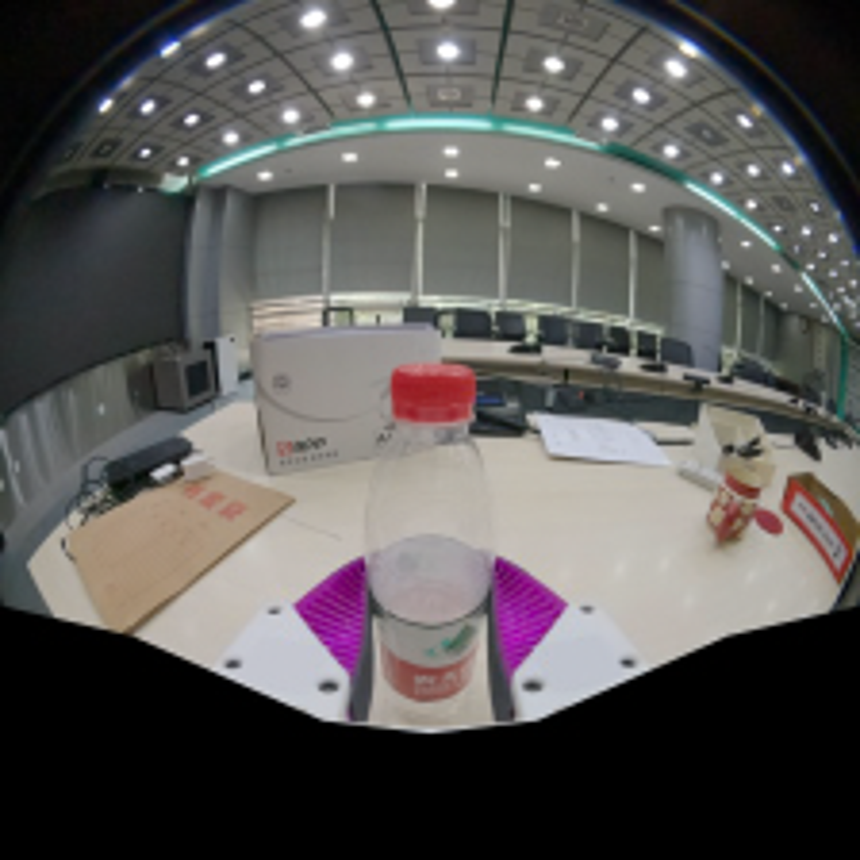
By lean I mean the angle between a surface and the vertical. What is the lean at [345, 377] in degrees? ~3 deg.
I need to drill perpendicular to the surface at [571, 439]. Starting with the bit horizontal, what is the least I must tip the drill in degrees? ~86 deg.
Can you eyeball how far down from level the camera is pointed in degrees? ~21 deg.
